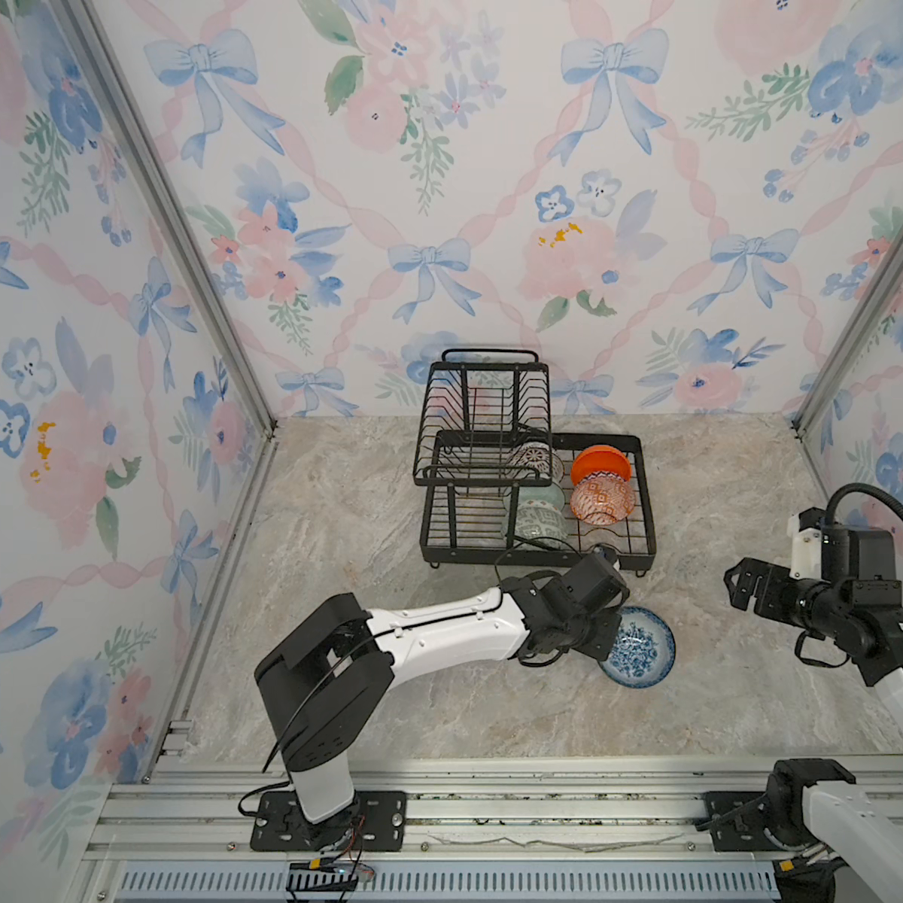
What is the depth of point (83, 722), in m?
0.719
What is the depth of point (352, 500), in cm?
110.2
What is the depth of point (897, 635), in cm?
50.5
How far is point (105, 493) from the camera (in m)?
0.755
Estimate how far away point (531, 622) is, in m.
0.591
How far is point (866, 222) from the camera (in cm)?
93.2
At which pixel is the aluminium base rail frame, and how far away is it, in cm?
(478, 829), 75.4 cm
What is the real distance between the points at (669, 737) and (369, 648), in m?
0.551
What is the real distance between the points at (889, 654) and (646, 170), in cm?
75.0
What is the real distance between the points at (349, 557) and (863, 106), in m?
1.063
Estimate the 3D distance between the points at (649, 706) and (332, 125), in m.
0.985
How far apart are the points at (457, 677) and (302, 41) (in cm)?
92.2
